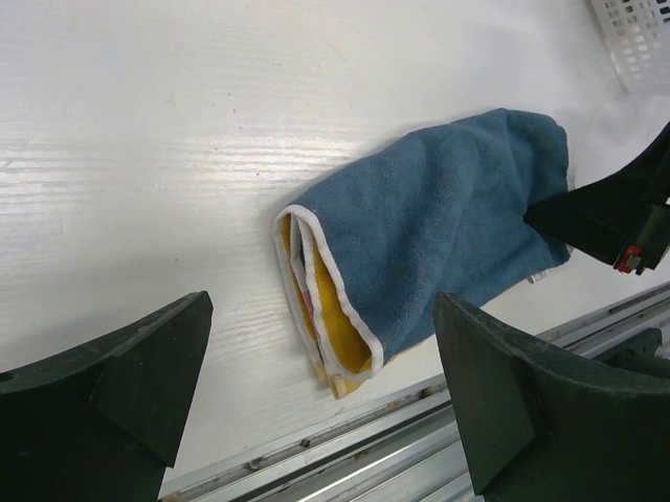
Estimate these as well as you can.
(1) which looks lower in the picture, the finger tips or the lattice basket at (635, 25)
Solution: The finger tips.
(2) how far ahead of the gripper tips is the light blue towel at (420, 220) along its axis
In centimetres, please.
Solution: 9.5 cm.
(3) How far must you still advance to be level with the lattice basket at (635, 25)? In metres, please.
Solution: 0.320 m.
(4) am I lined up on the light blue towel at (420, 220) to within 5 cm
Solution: Nope.
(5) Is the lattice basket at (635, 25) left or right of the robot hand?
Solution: Right.
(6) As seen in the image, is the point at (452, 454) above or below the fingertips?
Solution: Below.
